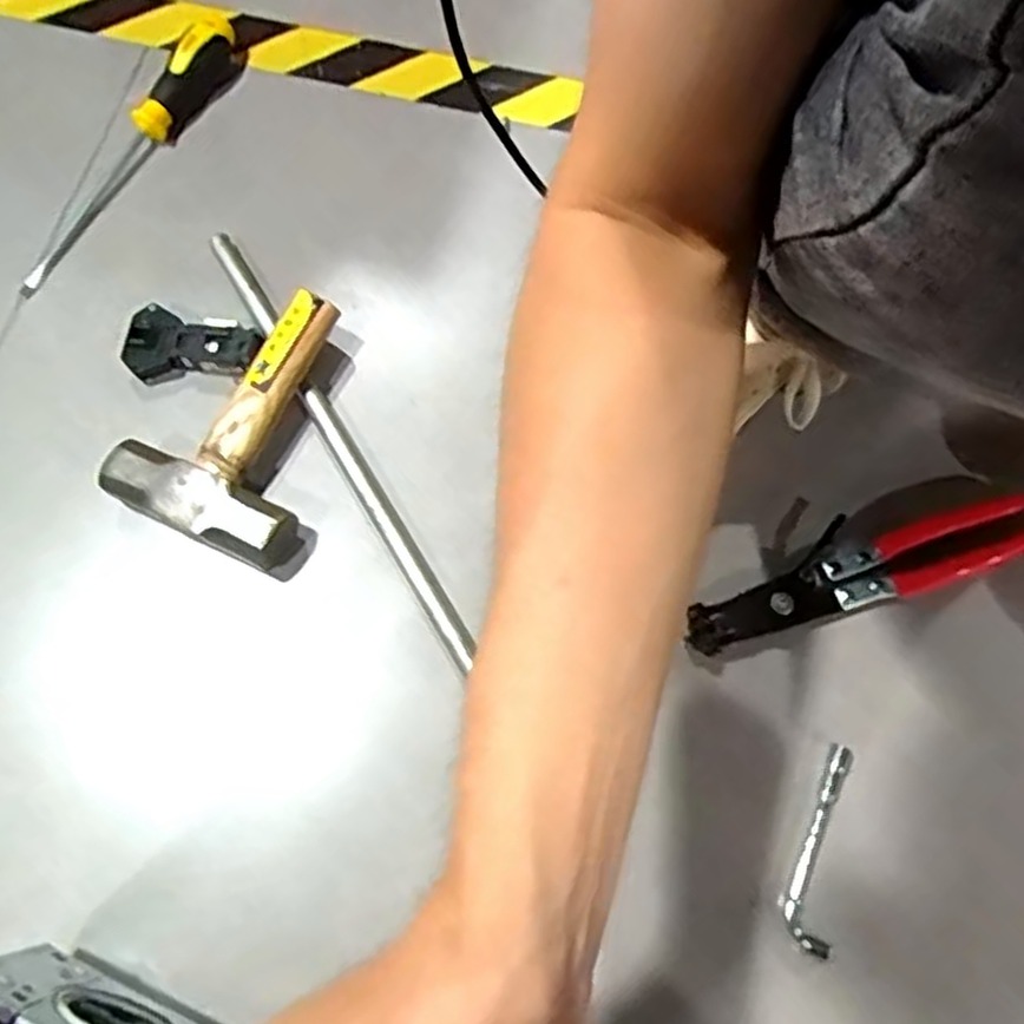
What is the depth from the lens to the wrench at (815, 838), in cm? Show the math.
Opposite edges: (834, 743), (808, 955)
Real span across the line of sight ~ 11.7 cm
Span in pixels = sqrt((834 - 808)**2 + (955 - 743)**2) = 214 px
Focal length ~ 860 px
Depth = focal length * real span / span in pixels = 860 * 11.7 / 214 = 47.0 cm
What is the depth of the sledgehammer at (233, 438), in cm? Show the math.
Opposite edges: (305, 289), (185, 536)
Real span across the line of sight ~ 17.1 cm
Span in pixels = sqrt((305 - 185)**2 + (536 - 289)**2) = 275 px
Depth = focal length * real span / span in pixels = 860 * 17.1 / 275 = 53.5 cm
